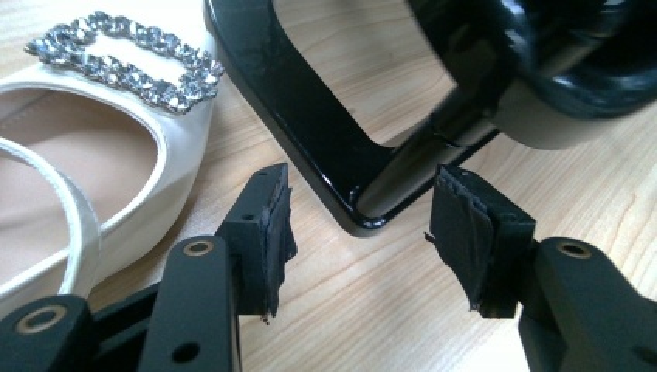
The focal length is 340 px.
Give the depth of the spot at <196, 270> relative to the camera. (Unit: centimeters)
The camera is 6.5cm from the spot at <196, 270>.
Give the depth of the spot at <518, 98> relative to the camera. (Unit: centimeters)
It's about 7.8cm away.
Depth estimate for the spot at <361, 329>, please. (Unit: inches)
That's 5.7in.
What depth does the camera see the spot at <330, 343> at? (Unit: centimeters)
Maybe 13.9cm.
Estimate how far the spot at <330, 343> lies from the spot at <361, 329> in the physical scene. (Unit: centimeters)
Around 1.5cm, point to point.
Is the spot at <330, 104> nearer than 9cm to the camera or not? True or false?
False
